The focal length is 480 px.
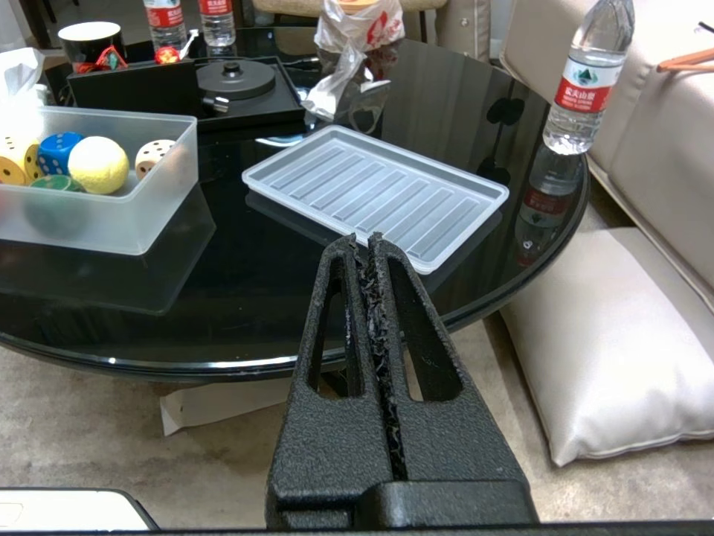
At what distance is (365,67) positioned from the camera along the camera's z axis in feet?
2.849

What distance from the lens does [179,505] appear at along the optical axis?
0.685 metres

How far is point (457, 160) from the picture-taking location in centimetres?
64.3

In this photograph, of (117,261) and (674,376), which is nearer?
(117,261)

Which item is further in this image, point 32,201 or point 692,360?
point 692,360

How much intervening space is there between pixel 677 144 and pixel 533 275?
62.0cm

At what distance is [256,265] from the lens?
1.568 ft

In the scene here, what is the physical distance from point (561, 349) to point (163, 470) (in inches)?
25.64

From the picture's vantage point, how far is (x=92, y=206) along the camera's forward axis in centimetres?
42.3

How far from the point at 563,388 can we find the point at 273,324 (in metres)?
0.539

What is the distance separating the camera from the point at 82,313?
414 millimetres

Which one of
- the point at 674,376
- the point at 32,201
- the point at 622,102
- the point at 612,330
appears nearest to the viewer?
the point at 32,201

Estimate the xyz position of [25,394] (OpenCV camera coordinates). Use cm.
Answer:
(-57.6, 21.9, 80.5)

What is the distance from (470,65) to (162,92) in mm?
546

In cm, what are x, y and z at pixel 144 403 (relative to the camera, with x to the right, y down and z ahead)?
(-36.0, 23.0, 80.5)

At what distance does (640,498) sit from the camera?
73.9cm

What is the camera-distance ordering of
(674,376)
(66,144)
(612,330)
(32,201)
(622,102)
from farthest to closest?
(622,102) → (612,330) → (674,376) → (66,144) → (32,201)

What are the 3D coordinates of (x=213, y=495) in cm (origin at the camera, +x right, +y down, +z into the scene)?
(-21.0, 33.1, 69.9)

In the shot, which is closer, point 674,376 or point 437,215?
point 437,215

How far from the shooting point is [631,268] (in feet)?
2.996

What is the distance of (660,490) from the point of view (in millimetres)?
751

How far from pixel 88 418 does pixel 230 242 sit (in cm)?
50.3

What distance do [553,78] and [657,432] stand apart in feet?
3.037
